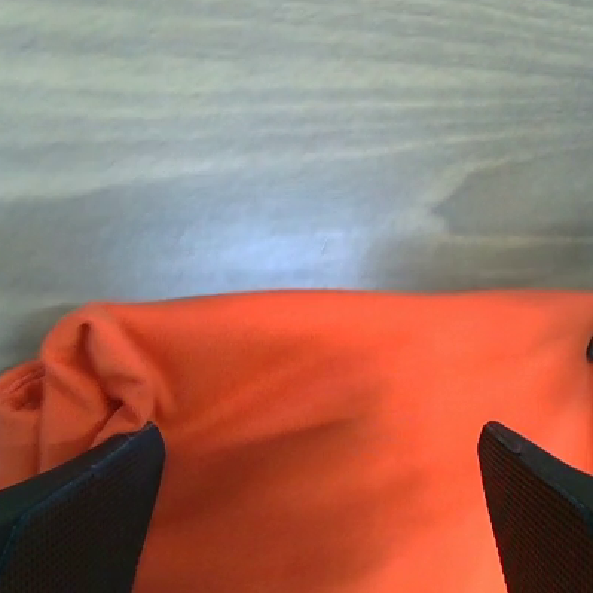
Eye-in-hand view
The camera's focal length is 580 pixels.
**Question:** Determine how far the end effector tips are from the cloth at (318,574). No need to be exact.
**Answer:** approx. 5 cm

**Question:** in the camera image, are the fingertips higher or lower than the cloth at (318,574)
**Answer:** higher

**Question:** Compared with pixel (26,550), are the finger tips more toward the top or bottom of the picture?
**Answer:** top

